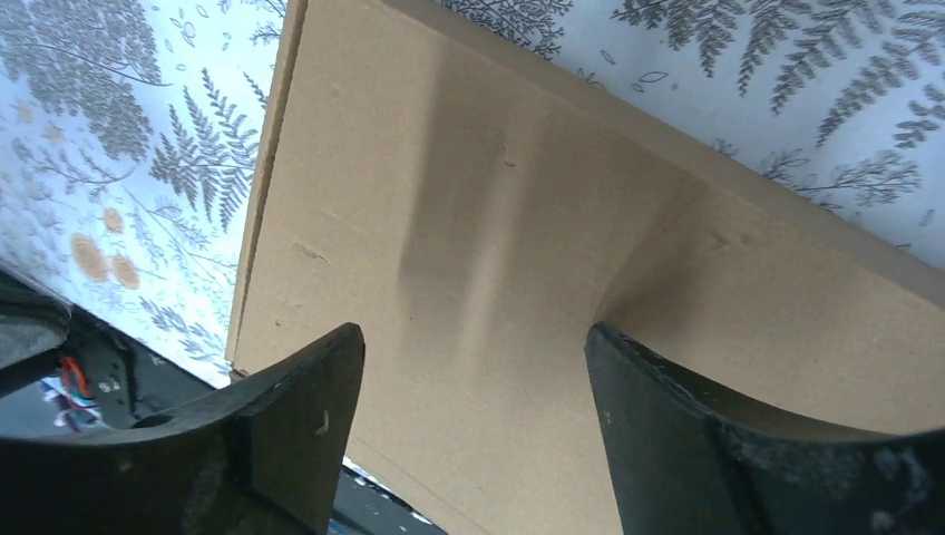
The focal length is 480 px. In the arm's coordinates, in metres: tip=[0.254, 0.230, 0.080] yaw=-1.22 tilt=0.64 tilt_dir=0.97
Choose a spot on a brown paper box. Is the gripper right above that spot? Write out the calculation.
Brown paper box: pixel (487, 211)
Spot straight below the gripper: (495, 309)
Gap right in the image ≈ -0.002 m
Gap up in the image ≈ 0.034 m
Image right, in the arm's axes = (cos(yaw), sin(yaw)) = (cos(-1.22), sin(-1.22)) = (0.344, -0.939)
Image up, in the arm's axes = (-sin(yaw), cos(yaw)) = (0.939, 0.344)
Move = gap right * image right + gap up * image up = -0.002 * (0.344, -0.939) + 0.034 * (0.939, 0.344) = (0.031, 0.014) m
Goal = tip + move = (0.254, 0.230) + (0.031, 0.014) = (0.285, 0.244) m
Distance to move = sqrt(0.031^2 + 0.014^2) = 0.034 m
Lined up (within 0.02 m)? 0.034 >= 0.02, so no
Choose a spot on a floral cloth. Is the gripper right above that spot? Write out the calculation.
Floral cloth: pixel (798, 83)
Spot straight below the gripper: (495, 309)
Gap right in the image ≈ 0.083 m
Gap up in the image ≈ 0.071 m
Image right, in the arm's axes = (cos(yaw), sin(yaw)) = (cos(-1.22), sin(-1.22)) = (0.344, -0.939)
Image up, in the arm's axes = (-sin(yaw), cos(yaw)) = (0.939, 0.344)
Move = gap right * image right + gap up * image up = 0.083 * (0.344, -0.939) + 0.071 * (0.939, 0.344) = (0.095, -0.054) m
Goal = tip + move = (0.254, 0.230) + (0.095, -0.054) = (0.349, 0.176) m
Distance to move = sqrt(0.095^2 + (-0.054)^2) = 0.109 m
Lined up (within 0.02 m)? 0.109 >= 0.02, so no
